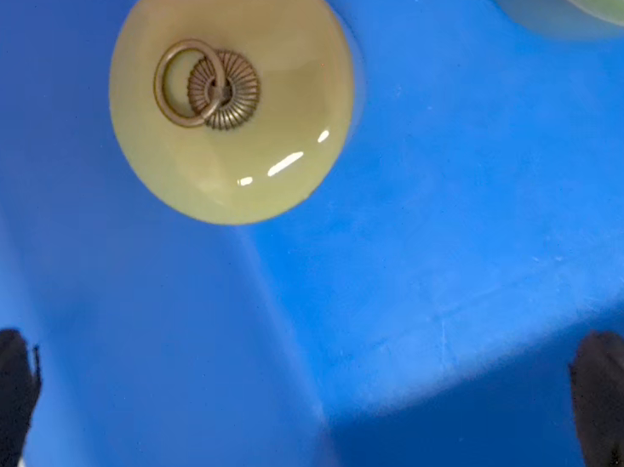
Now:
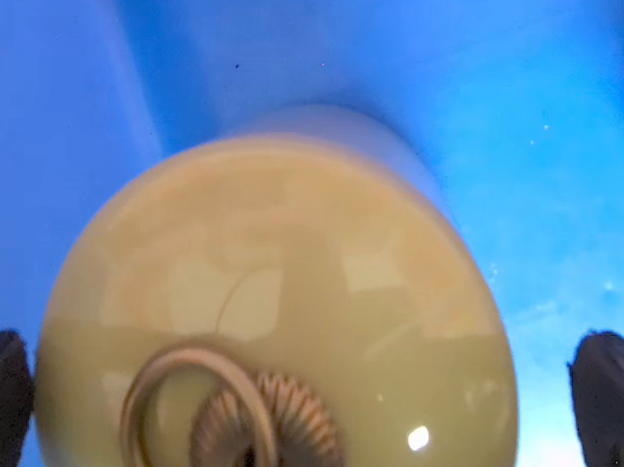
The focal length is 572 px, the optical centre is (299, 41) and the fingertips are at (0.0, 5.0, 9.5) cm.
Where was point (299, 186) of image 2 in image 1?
out of view
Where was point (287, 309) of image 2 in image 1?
[233, 23]
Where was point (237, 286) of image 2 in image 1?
[209, 14]
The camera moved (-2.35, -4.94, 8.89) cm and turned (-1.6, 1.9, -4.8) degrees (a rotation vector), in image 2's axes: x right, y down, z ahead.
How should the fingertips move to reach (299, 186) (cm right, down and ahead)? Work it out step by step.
Same point in image 1: out of view, so can't triangulate
Estimated depth: about 9.0 cm
Right of the camera: about 0.0 cm
Down from the camera: about 2.1 cm
From the fingertips = (right, down, depth) - fingertips = (0.0, 2.1, 9.0) - (0.0, 5.0, 9.5) = (0.0, -2.9, -0.5) cm
Between the fingers? no
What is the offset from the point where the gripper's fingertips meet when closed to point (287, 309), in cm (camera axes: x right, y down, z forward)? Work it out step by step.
Same point in image 1: (233, 23)
Lens distortion: small
Without the rotation = (233, 23) rotated by (1.6, -1.9, 4.8) degrees = (216, 1)
Shift in y = 1 - 309 = -308 px
Pixels from centre = 1 - 41 = -40 px
Depth = (focal length * move down - pixels from centre * move ahead) / shift = (572 * (-4.94) - (-40) * 8.89) / (-308) = (-2825.68 - (-355.6)) / (-308) = -2470.08 / (-308) = 8.0 cm
Right of the camera: about -0.2 cm
Down from the camera: about 3.5 cm
From the fingertips = (right, down, depth) - fingertips = (-0.2, 3.5, 8.0) - (0.0, 5.0, 9.5) = (-0.2, -1.5, -1.5) cm
Between the fingers? no
